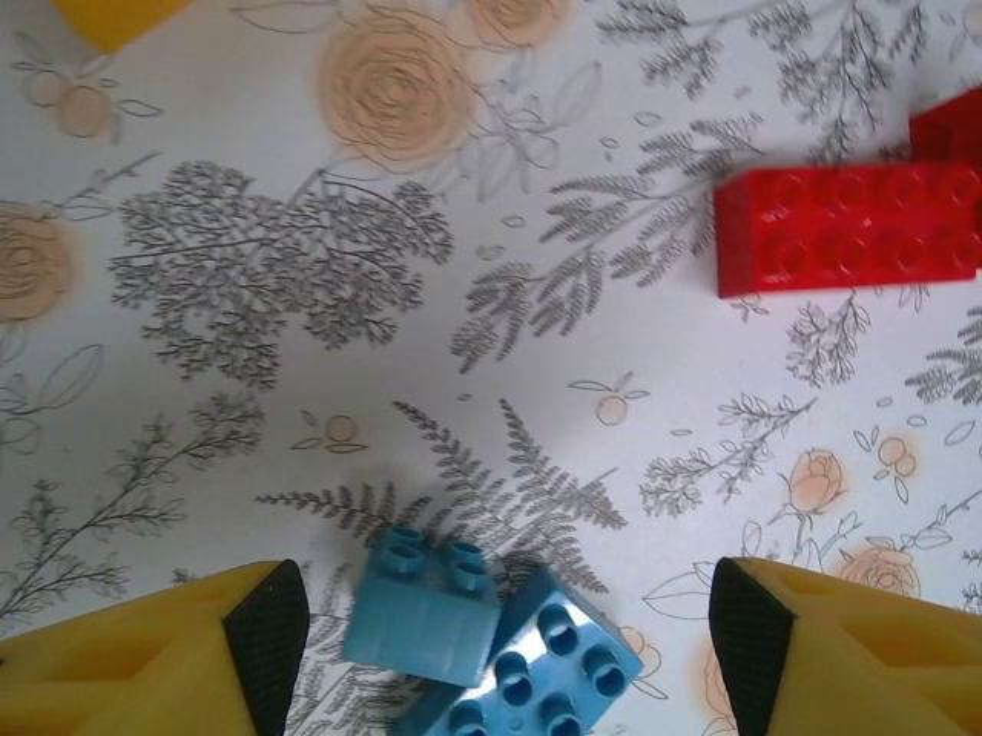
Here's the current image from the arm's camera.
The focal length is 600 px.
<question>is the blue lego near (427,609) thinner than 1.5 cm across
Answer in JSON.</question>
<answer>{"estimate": false}</answer>
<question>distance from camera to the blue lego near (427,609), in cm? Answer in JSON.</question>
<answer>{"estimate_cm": 13.0}</answer>
